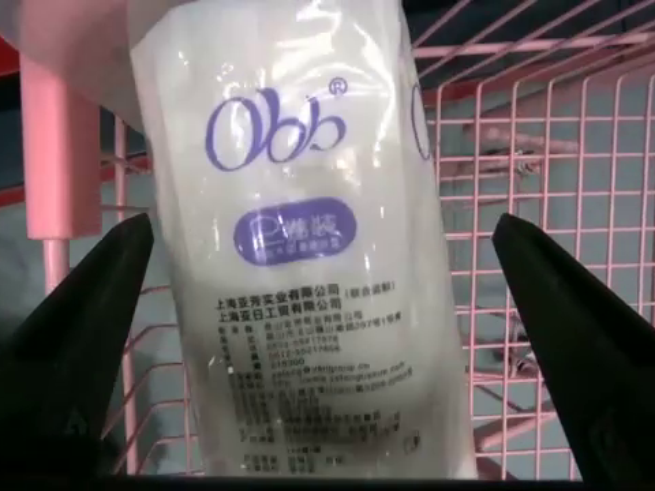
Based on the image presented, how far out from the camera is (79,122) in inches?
5.27

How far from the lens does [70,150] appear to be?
12.8 centimetres

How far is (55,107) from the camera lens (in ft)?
0.407

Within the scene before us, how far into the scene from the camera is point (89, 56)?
11.6 cm

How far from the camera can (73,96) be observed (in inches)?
5.13

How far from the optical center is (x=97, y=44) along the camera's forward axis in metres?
0.111

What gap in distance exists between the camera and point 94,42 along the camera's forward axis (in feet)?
0.363

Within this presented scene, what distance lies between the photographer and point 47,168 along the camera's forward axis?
12.3cm

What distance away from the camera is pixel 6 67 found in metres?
0.335
